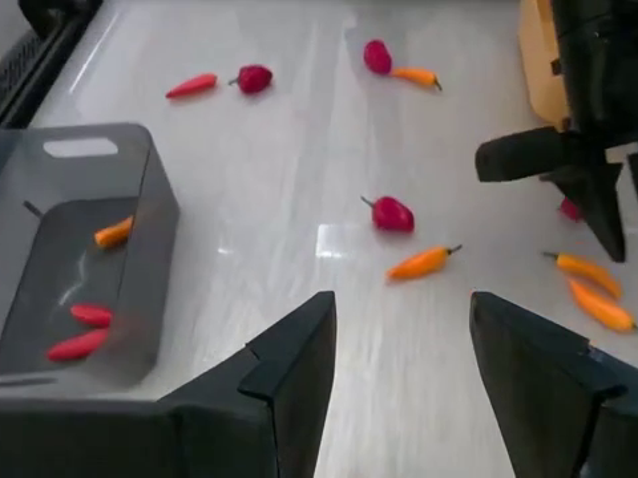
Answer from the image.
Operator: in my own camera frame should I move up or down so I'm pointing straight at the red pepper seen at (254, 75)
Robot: up
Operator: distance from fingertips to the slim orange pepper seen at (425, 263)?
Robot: roughly 0.245 m
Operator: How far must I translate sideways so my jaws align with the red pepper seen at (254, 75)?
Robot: 0.134 m left
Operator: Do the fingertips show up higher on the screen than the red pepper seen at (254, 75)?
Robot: no
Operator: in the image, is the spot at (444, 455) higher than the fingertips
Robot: no
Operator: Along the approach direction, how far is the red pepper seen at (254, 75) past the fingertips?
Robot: roughly 0.406 m
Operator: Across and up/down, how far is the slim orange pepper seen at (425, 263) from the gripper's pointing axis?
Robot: 0.037 m right and 0.080 m down
